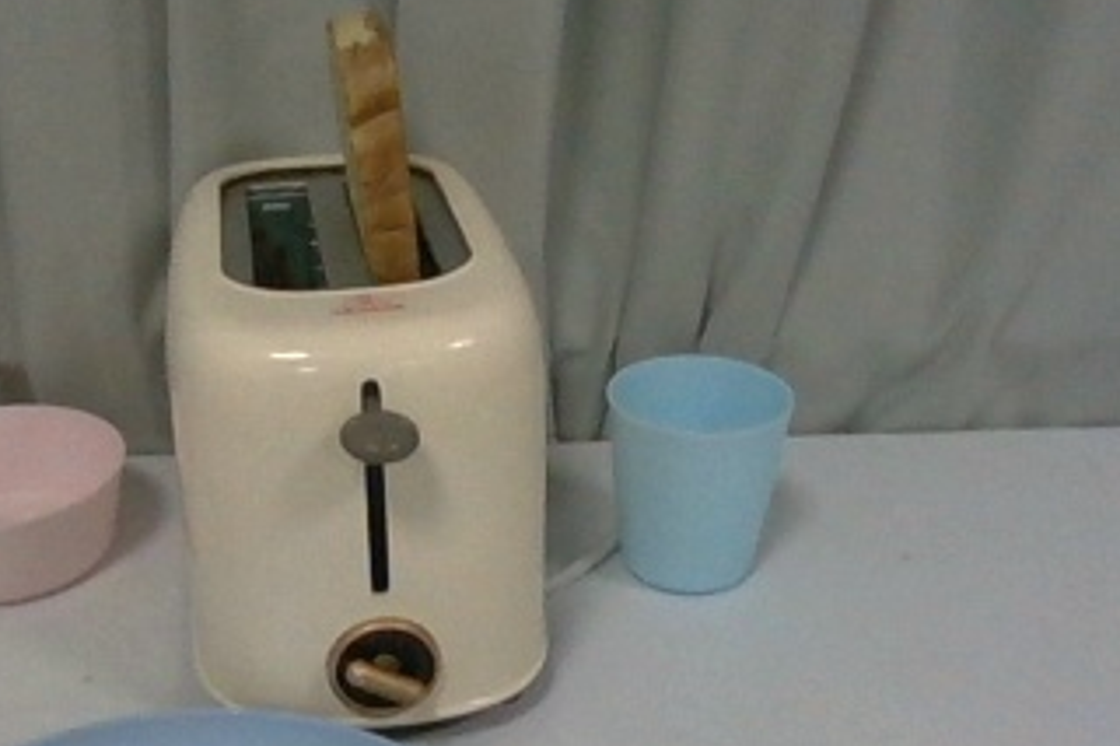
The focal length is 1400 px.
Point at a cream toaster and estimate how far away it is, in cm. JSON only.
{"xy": [358, 415], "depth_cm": 44.4}
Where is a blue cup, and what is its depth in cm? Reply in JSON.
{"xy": [677, 453], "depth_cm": 56.0}
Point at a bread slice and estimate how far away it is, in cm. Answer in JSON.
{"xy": [365, 82], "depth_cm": 47.7}
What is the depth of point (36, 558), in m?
0.595
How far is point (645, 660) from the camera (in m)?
0.561
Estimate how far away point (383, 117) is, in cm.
48.3
